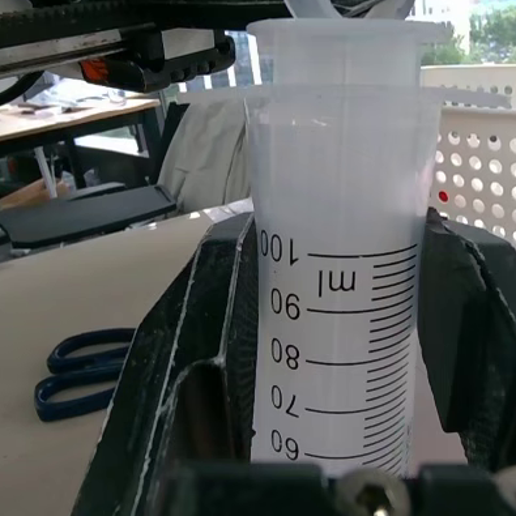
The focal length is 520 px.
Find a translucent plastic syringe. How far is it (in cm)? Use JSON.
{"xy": [344, 128], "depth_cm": 8.3}
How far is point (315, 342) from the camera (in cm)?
9.2
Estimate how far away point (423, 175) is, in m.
0.09
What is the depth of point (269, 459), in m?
0.10
